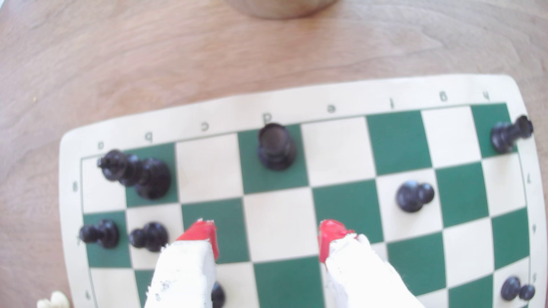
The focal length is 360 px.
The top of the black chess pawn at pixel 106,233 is 3.1 centimeters above the work surface.
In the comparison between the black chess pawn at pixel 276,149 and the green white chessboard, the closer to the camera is the black chess pawn.
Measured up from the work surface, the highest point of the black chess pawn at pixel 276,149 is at 3.1 centimeters.
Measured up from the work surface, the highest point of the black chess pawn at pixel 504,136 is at 3.5 centimeters.
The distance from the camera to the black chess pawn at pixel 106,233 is 18.4 centimeters.
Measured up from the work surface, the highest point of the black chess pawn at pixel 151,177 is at 5.7 centimeters.
